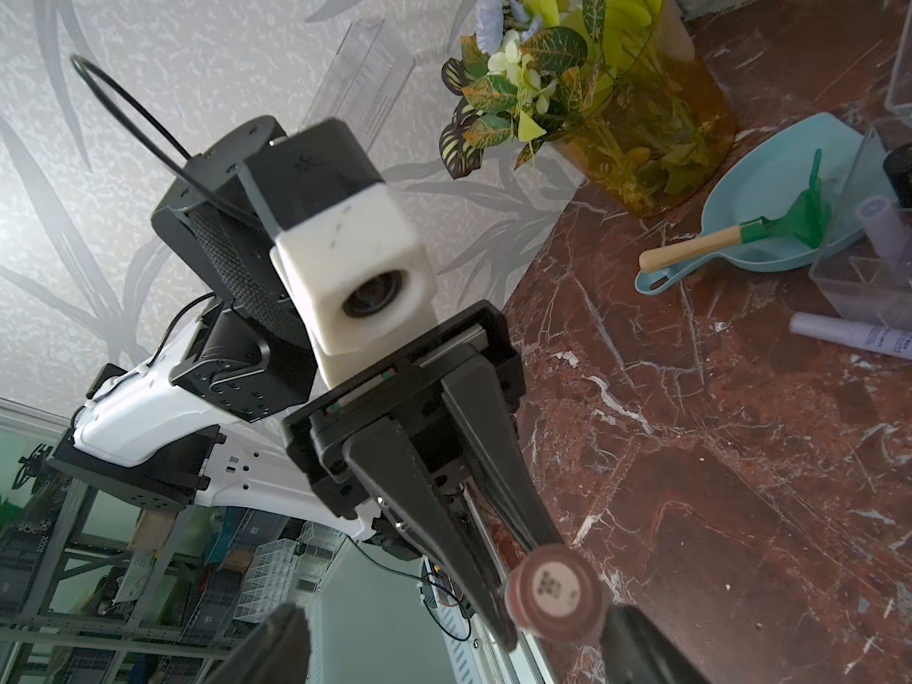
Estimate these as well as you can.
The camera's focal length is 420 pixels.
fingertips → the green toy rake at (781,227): 448 mm
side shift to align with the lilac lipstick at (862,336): Right: 290 mm
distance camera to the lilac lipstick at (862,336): 302 mm
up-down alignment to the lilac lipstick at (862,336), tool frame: Down: 22 mm
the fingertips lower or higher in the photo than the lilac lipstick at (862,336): Lower
